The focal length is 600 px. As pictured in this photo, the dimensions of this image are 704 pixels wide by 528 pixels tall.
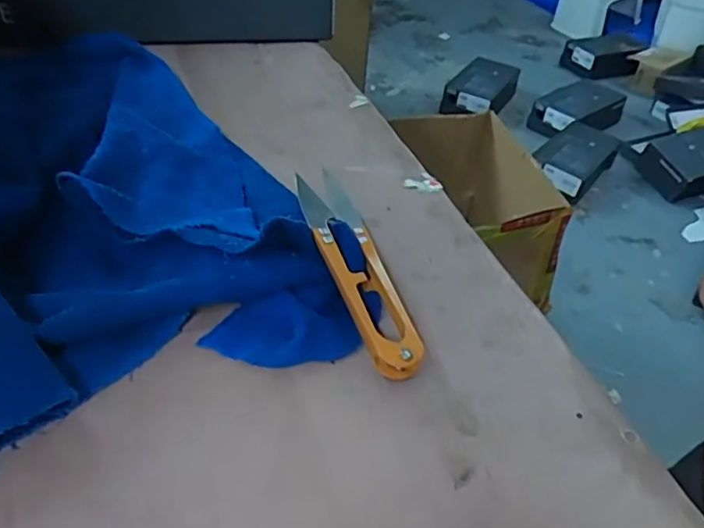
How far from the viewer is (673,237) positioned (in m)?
1.565

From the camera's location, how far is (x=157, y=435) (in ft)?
0.616

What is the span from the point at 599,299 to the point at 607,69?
138.9cm

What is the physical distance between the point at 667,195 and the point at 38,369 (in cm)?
180.8

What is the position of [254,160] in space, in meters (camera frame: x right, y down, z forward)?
(-0.049, -0.052, 0.304)

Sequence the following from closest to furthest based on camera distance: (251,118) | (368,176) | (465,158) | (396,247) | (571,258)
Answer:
(396,247) → (368,176) → (251,118) → (465,158) → (571,258)

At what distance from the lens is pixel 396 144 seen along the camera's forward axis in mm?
330

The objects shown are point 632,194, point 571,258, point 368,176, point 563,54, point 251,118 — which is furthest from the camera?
point 563,54

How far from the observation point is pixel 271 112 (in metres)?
0.347

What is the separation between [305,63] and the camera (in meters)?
0.414

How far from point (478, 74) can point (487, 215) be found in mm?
1045

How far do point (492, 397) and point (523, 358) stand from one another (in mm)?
24

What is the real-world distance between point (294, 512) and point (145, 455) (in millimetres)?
49

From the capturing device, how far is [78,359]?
203 mm

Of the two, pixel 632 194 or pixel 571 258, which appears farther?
pixel 632 194

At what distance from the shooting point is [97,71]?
35.5cm

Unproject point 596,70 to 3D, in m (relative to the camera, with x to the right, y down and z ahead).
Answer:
(0.952, -0.752, 2.343)

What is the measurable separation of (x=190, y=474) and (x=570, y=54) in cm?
270.2

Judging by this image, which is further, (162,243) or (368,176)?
(368,176)

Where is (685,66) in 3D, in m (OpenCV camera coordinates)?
(1.324, -0.785, 2.388)

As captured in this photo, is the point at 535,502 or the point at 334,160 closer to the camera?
the point at 535,502

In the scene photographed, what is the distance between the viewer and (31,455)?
0.180 m

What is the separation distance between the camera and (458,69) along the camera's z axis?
2.340 meters
